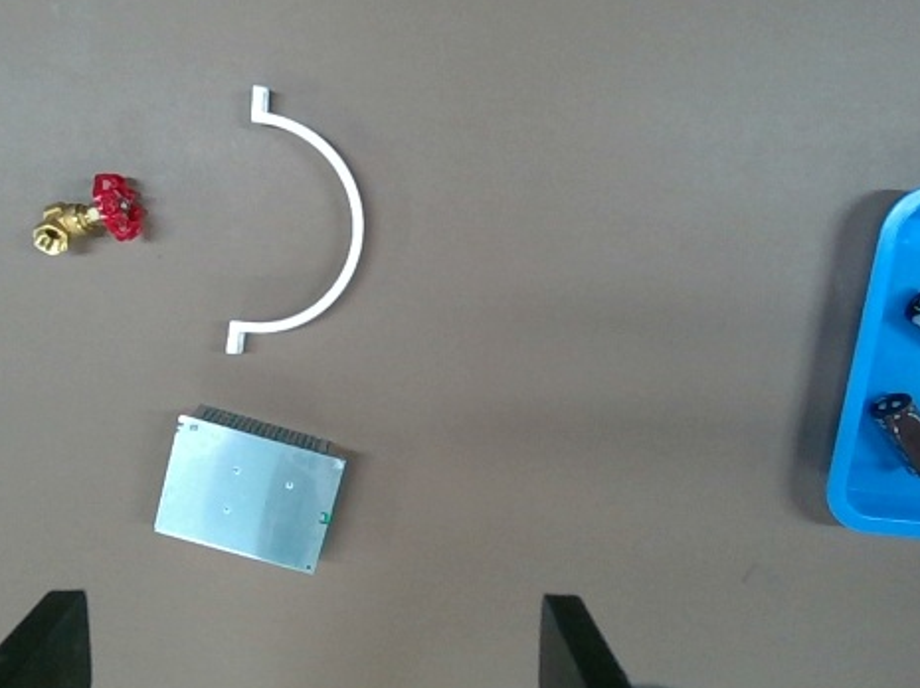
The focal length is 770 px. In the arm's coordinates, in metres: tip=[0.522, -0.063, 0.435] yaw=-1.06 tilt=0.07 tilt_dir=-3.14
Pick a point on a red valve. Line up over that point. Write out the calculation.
Red valve: at (115, 200)
Going straight down, the gripper lands at: (367, 344)
Offset right in the image ≈ -0.176 m
Offset up in the image ≈ 0.113 m
Image right, in the arm's axes = (cos(yaw), sin(yaw)) = (cos(-1.06), sin(-1.06)) = (0.489, -0.872)
Image up, in the arm's axes = (-sin(yaw), cos(yaw)) = (0.872, 0.489)
Move = offset right · image right + offset up · image up = -0.176 · (0.489, -0.872) + 0.113 · (0.872, 0.489) = (0.012, 0.209) m
New position = tip + move = (0.522, -0.063) + (0.012, 0.209) = (0.534, 0.146) m
Length of the move = √(0.012² + 0.209²) = 0.209 m
Already lined up (within 0.02 m)? 0.209 ≥ 0.02, so no
